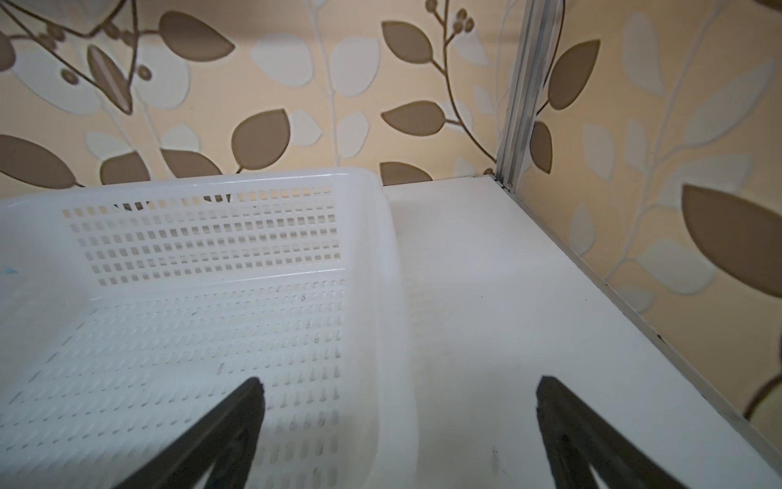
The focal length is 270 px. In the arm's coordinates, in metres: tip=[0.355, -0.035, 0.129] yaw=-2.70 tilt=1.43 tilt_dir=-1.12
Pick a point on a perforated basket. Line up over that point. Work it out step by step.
Perforated basket: pixel (177, 287)
Spot straight below the gripper: (398, 419)
Offset right in the picture ~ -0.238 m
Offset up in the picture ~ 0.166 m
Picture right, in the arm's axes = (cos(yaw), sin(yaw)) = (cos(-2.70), sin(-2.70)) = (-0.904, -0.427)
Picture up, in the arm's axes = (-sin(yaw), cos(yaw)) = (0.427, -0.904)
Move = offset right * picture right + offset up * picture up = -0.238 * (-0.904, -0.427) + 0.166 * (0.427, -0.904) = (0.286, -0.048) m
New position = tip + move = (0.355, -0.035) + (0.286, -0.048) = (0.641, -0.083) m
Length of the move = sqrt(0.286**2 + (-0.048)**2) = 0.290 m
Lined up before moving (within 0.02 m)? 0.290 >= 0.02, so no
